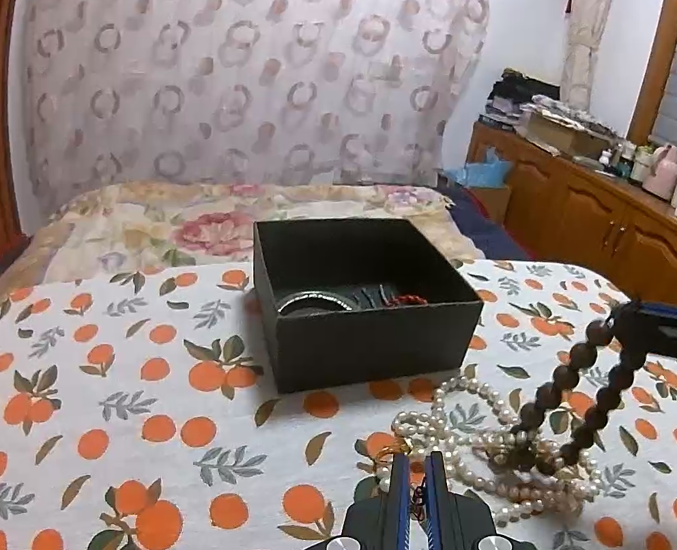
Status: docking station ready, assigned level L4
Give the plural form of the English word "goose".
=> Geese
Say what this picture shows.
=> A gripper reaches towards jewellery and an open black box on a cloth printed with oranges.
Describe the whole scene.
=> An open black box holding some jewellery sits on a white cloth printed with oranges and leaves, with pearly bead strands lying nearby and dark brown beads hanging from a black arm at the right. Behind it are a floral cover and a pale curtain patterned with rings. Wooden cabinets topped with assorted items stand along the right side.
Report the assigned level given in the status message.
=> L4
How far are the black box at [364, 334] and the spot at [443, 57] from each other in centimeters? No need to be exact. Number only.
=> 216
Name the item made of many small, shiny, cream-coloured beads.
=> It is a tangle of pearl-like bead strands.
